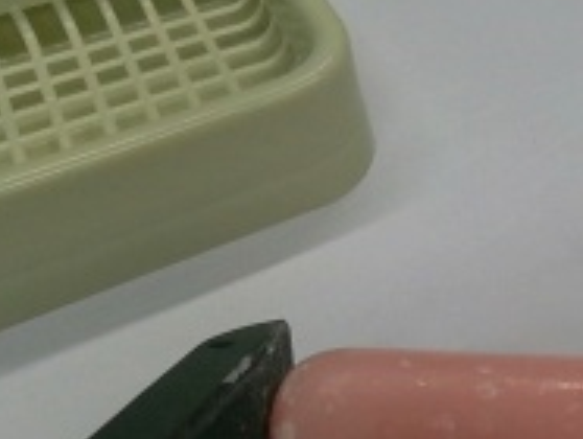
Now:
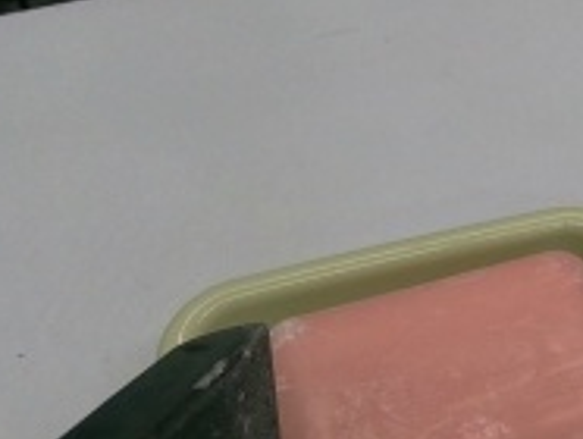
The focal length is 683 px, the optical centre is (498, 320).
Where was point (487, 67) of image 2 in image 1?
out of view
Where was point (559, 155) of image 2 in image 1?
out of view
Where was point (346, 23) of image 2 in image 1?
out of view
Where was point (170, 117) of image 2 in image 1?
out of view
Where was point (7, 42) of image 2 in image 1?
out of view
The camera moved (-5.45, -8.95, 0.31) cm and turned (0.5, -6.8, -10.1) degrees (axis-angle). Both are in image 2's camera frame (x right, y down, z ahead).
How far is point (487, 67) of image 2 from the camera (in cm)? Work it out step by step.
Same point in image 1: out of view, so can't triangulate
Depth by eye ~ 25.8 cm
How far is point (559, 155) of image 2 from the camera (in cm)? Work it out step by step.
Same point in image 1: out of view, so can't triangulate
Depth by eye ~ 23.5 cm
